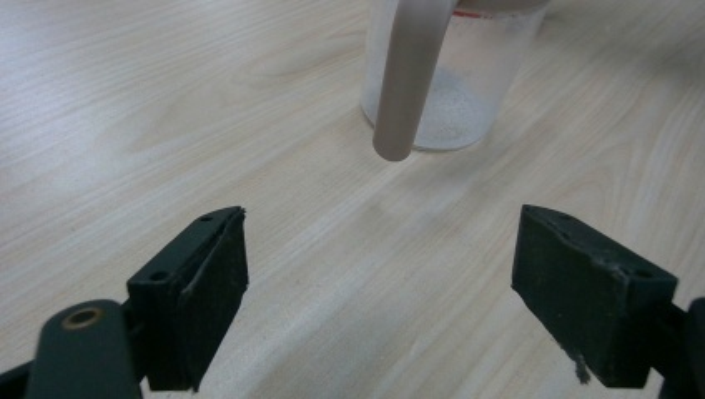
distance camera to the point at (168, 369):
6.5 centimetres
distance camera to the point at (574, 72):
26.0 centimetres
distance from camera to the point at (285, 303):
14.0 centimetres
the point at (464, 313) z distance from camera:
14.3 centimetres
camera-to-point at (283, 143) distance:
19.5 centimetres
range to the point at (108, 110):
20.1 centimetres
